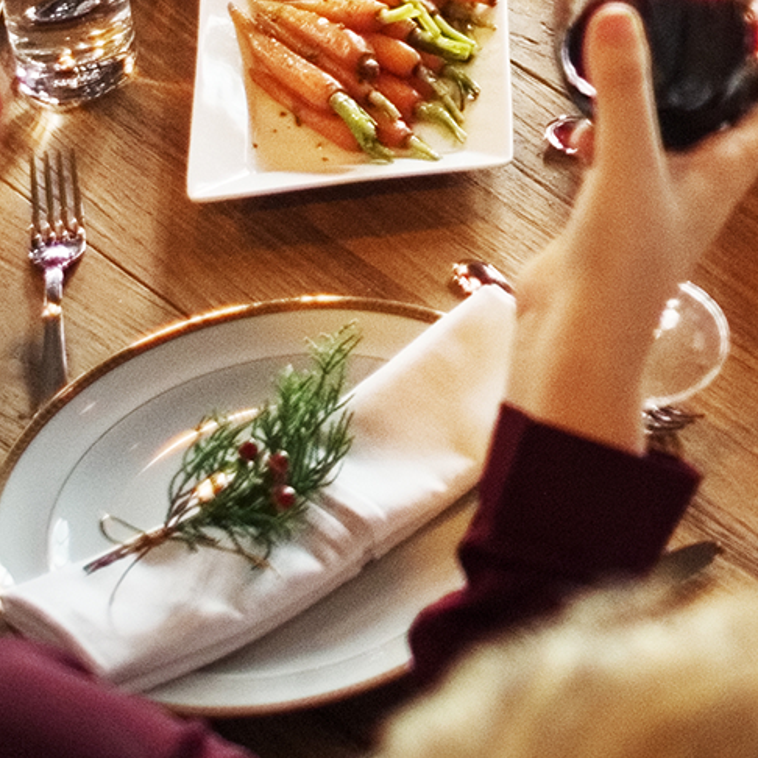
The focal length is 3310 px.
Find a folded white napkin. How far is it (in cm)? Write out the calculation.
Position in the image: (331, 537)
Opposite edges: (88, 665), (510, 339)
Span in pixels = √((510 − 88)² + (665 − 339)²) = 533 px
True span ≈ 22.1 cm
Distance = focal length × true span ÷ span in pixels = 3310 × 22.1 ÷ 533 = 137.2 cm
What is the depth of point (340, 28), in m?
1.612
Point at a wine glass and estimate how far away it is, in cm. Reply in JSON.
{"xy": [683, 50], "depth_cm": 136.5}
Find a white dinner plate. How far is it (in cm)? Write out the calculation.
Position in the image: (141, 462)
Opposite edges: (61, 395), (410, 619)
Span in pixels = √((410 − 61)² + (619 − 395)²) = 415 px
True span ≈ 17.9 cm
Distance = focal length × true span ÷ span in pixels = 3310 × 17.9 ÷ 415 = 142.8 cm
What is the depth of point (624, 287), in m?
1.302
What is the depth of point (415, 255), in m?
1.534
